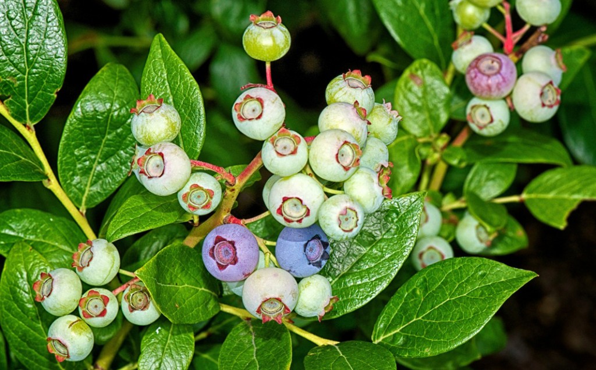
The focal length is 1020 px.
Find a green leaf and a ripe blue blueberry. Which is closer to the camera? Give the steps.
Green leaf: pixel (445, 305), depth ≈ 24.1 cm
Ripe blue blueberry: pixel (230, 252), depth ≈ 21.8 cm
Compare the depths: 21.8 < 24.1
Closer to the camera: ripe blue blueberry
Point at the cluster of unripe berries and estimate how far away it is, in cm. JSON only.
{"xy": [88, 303], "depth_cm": 23.4}
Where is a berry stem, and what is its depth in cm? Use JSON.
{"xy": [215, 169], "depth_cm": 22.5}
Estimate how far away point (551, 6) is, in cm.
29.9
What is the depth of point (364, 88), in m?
0.23
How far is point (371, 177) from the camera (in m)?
0.22
